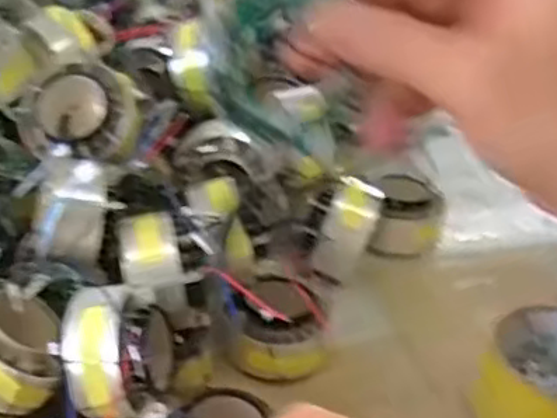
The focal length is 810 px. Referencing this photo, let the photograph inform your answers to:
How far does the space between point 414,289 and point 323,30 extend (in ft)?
0.960

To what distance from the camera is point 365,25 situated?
1.003 ft

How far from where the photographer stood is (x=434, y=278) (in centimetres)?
58.7

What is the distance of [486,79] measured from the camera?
28.7 centimetres

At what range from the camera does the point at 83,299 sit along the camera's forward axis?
1.239 feet

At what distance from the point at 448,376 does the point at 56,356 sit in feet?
0.855

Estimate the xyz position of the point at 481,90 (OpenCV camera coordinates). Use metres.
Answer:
(0.065, -0.038, 0.288)

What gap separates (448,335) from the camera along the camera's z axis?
55.3cm

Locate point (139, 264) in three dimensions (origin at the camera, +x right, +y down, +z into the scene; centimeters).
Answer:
(-7.4, 2.9, 42.5)

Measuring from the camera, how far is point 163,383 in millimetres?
392

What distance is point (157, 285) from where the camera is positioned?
423 millimetres

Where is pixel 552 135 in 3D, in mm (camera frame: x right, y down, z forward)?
(88, -23, 291)

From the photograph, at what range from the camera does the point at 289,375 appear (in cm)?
48.9

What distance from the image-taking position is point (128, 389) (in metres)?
0.368
